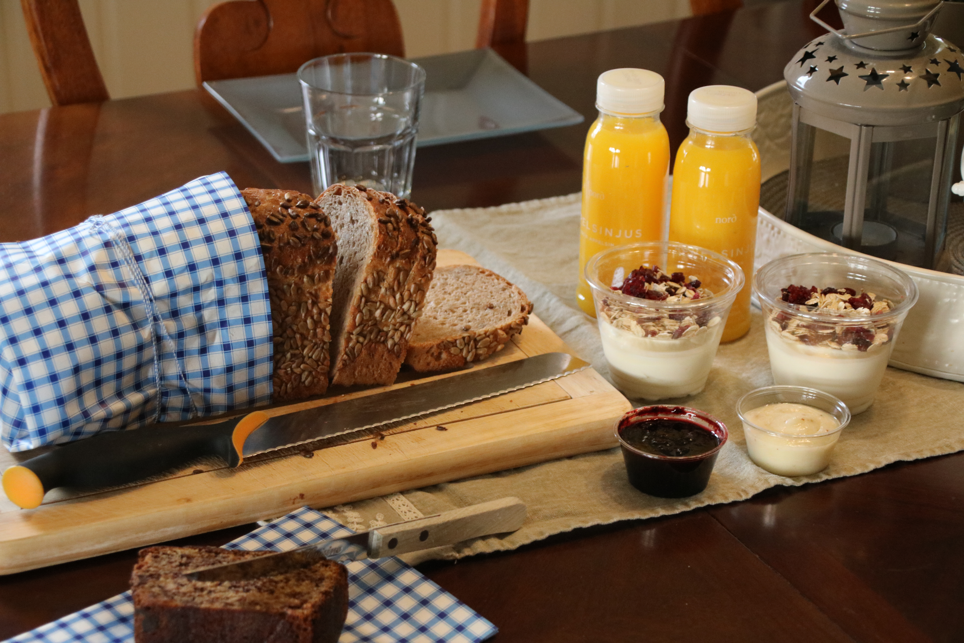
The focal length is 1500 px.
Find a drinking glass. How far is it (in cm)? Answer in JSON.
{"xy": [361, 120], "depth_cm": 104.8}
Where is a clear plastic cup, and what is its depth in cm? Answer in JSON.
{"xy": [660, 326], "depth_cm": 86.2}
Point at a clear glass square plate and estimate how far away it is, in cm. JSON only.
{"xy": [443, 113], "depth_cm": 120.0}
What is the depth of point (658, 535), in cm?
77.3
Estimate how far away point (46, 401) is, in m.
0.78
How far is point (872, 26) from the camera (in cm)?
87.9
